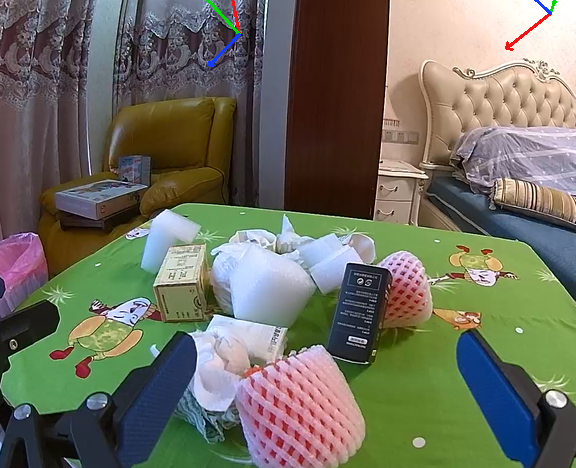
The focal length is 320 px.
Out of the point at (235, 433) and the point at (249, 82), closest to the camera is the point at (235, 433).
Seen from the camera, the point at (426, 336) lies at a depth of 0.30 m.
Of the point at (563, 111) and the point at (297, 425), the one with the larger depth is the point at (563, 111).
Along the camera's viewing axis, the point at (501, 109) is 1.65 m out.
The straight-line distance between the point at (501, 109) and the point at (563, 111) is 0.64 m.
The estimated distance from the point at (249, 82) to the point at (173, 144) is 0.59 m.
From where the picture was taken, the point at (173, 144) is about 1.62 m away.
